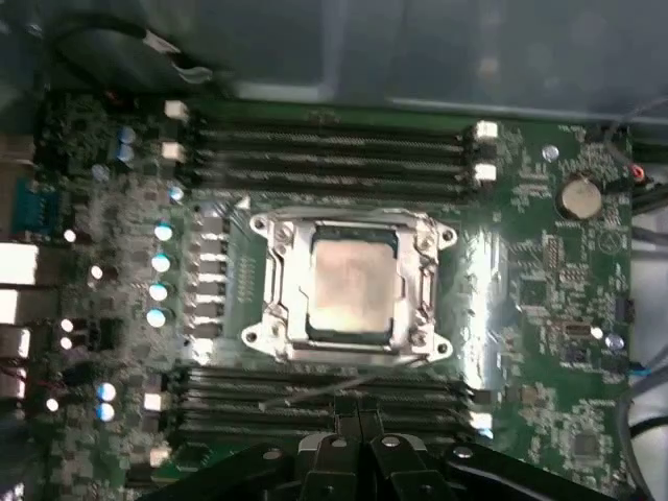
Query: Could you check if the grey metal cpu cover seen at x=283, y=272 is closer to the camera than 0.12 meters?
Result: no
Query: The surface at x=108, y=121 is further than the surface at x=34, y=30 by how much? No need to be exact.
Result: 0.05 meters
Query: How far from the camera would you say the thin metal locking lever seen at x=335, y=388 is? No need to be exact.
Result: 0.20 meters
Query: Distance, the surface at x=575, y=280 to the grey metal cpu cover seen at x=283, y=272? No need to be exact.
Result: 0.15 meters
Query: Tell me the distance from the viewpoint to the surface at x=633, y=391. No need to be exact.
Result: 0.19 meters
